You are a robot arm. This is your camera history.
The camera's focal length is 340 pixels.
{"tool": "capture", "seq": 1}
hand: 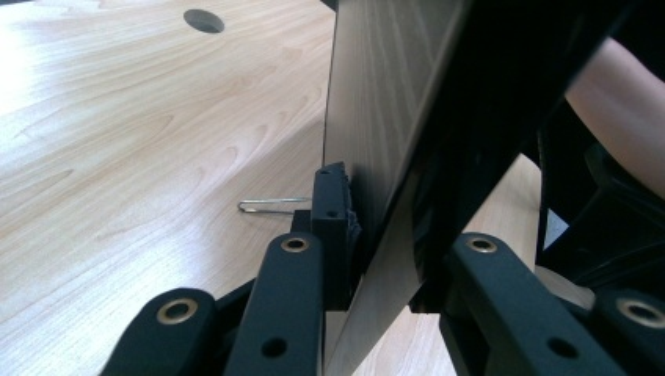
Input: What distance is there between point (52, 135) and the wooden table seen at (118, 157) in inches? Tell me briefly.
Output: approx 1.9 inches
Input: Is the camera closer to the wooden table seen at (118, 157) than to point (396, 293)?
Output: no
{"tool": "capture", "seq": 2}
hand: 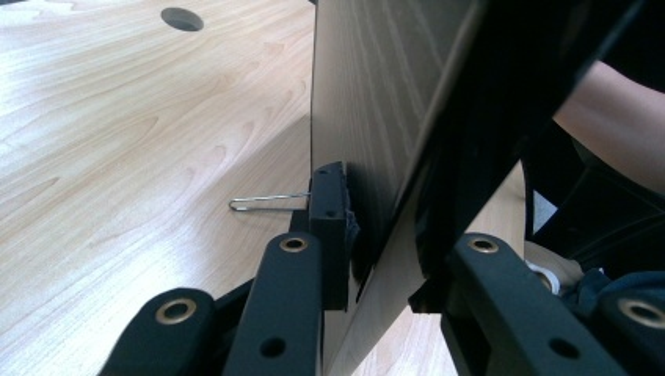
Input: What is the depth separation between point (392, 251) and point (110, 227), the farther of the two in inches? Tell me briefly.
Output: Around 6.8 inches, I think.
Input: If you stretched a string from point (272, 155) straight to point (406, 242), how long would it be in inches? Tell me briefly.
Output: About 11.5 inches apart.
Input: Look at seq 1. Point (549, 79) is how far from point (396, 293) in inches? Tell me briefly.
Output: Approximately 2.3 inches.
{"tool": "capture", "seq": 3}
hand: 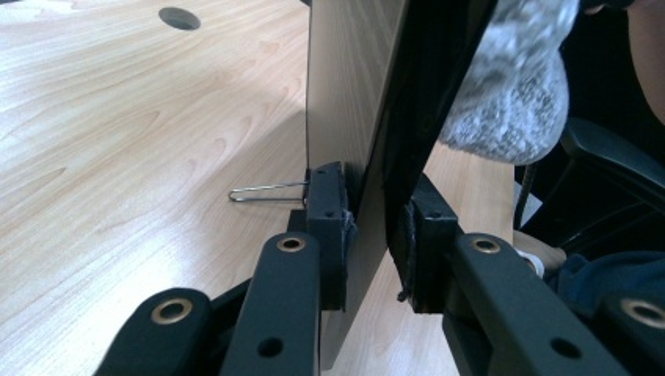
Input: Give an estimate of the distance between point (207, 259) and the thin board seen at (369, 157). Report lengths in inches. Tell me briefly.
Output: Straight line: 8.6 inches.
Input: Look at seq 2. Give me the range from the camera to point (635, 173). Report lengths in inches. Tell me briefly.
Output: Roughly 15.5 inches from the viewpoint.
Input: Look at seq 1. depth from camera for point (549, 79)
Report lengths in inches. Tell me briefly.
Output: Roughly 1.6 inches from the viewpoint.
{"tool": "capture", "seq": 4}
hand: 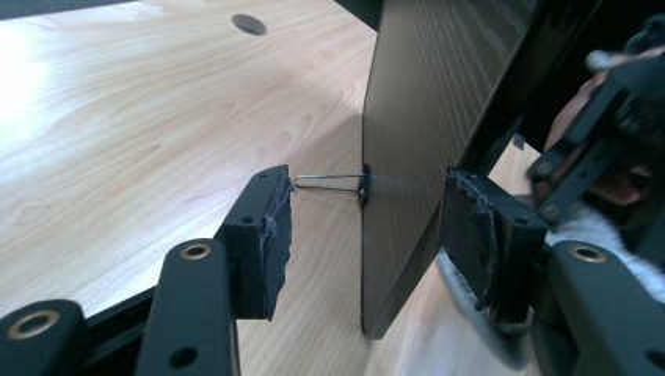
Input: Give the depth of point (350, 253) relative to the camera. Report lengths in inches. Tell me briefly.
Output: Somewhere near 12.3 inches.
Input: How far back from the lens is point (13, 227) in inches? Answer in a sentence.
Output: It's 8.5 inches away.
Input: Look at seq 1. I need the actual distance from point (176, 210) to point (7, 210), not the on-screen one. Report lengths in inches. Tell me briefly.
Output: Looks like 4.0 inches.
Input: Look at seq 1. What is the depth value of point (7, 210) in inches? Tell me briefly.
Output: Maybe 8.8 inches.
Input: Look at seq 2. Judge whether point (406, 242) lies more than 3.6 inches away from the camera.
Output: no
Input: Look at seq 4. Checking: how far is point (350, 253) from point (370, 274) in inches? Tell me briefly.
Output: Roughly 2.0 inches.
